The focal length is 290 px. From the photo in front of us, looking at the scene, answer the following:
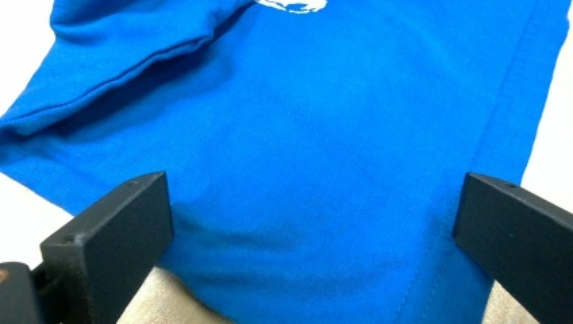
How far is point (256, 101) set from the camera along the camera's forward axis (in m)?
0.106

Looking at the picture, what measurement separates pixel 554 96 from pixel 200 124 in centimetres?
13.3

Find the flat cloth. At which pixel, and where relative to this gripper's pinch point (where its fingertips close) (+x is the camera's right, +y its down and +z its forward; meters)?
(304, 122), offset (-0.003, -0.021, -0.011)

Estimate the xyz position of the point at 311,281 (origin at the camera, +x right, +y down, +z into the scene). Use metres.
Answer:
(0.007, 0.032, 0.079)

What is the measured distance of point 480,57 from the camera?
0.391ft

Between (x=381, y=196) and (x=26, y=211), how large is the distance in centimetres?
11.4

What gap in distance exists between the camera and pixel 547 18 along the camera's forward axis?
13.7cm

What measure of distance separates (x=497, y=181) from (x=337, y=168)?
43 mm

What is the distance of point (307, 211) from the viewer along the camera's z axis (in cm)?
8.7

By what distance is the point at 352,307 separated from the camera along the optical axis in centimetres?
7.8

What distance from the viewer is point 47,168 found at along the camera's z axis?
0.093 meters

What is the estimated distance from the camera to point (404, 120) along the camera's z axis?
0.104 m

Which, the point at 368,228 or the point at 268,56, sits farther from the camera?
the point at 268,56

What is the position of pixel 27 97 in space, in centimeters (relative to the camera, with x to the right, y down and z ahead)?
(-8.9, -2.2, 10.0)

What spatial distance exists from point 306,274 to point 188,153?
2.07 inches

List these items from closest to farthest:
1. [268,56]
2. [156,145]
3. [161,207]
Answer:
1. [161,207]
2. [156,145]
3. [268,56]

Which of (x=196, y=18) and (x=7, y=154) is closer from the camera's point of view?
(x=7, y=154)

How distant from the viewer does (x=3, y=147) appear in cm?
9.6
